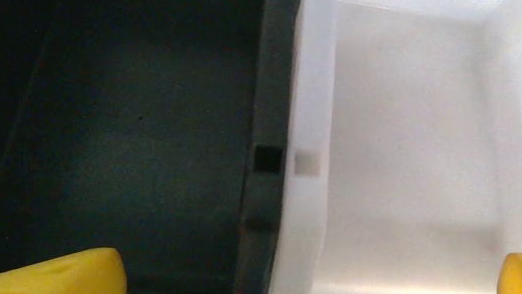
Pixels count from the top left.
In the wrist view, how should the gripper be shifted to sit in line with the black bin at [136, 115]?
Options: left: 78 millimeters / up: 1 millimeter | right: 78 millimeters / up: 1 millimeter
left: 78 millimeters / up: 1 millimeter
Relative to the gripper, how far over to the left or right is the white bin at [414, 136]?
Options: left: 50 millimeters | right: 50 millimeters
right: 50 millimeters
Give me the depth of the black bin at [136, 115].
Options: 45 millimeters | 88 millimeters | 343 millimeters | 174 millimeters
174 millimeters
